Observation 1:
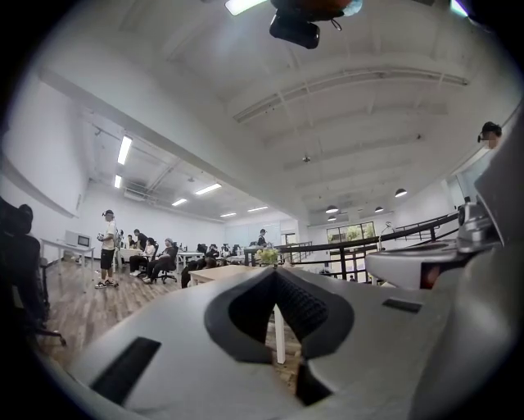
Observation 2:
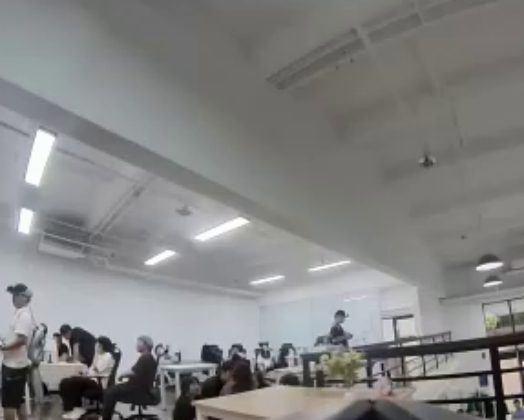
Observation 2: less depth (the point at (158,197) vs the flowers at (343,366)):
flowers at (343,366)
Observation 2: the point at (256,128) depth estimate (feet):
7.3
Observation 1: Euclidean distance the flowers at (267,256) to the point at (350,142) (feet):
12.2
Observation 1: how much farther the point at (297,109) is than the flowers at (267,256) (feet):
3.4
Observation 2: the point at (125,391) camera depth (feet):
10.4
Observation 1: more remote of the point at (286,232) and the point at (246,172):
point at (286,232)
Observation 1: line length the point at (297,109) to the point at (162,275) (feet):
16.6
